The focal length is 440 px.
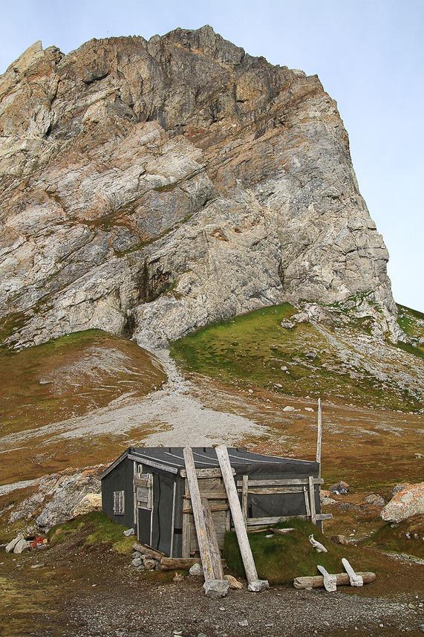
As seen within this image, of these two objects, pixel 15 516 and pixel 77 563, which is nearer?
pixel 77 563

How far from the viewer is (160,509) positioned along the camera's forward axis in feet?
63.0

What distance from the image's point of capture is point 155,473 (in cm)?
2005

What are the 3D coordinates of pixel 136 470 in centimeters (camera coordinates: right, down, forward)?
(-376, 751, 2180)

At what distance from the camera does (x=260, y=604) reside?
552 inches

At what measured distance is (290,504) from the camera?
66.8 ft

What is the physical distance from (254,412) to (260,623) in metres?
58.2

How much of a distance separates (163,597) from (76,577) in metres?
5.02

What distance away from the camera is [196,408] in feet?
233

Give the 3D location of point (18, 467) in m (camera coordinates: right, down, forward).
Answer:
(-20.66, 15.83, 46.84)

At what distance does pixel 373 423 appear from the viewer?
6688 cm

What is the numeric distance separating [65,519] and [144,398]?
50.7 metres

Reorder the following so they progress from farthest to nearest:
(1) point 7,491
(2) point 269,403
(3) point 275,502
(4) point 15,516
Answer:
(2) point 269,403
(1) point 7,491
(4) point 15,516
(3) point 275,502

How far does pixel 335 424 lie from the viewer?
65250mm

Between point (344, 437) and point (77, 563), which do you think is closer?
point (77, 563)

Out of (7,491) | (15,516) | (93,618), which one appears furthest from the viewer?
(7,491)

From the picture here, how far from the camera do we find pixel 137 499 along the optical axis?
2134 cm

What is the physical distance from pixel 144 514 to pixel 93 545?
136 inches

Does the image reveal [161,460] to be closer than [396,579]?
No

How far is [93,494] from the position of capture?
1081 inches

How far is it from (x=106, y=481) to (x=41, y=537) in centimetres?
465

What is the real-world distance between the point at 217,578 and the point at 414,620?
6.32 metres

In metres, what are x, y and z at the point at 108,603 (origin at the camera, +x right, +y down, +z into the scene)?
(-3.39, 9.29, 14.31)
